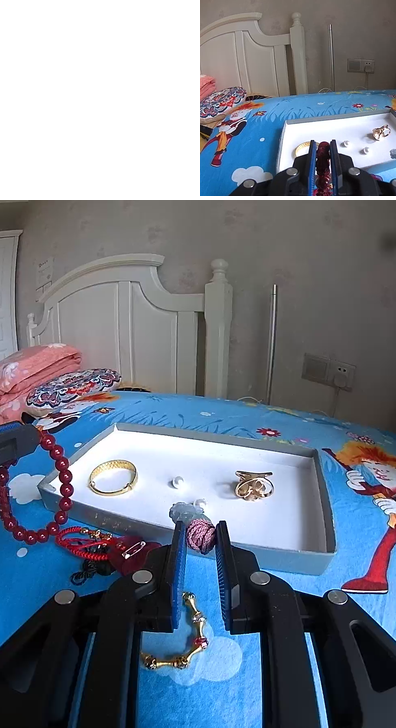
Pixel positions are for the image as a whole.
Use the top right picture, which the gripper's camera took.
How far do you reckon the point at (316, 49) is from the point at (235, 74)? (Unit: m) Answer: 0.656 meters
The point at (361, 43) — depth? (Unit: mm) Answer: 764 millimeters
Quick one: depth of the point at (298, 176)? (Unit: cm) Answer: 6.8 centimeters
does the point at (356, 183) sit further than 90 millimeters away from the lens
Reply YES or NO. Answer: NO
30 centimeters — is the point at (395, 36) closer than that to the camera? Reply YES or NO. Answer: NO
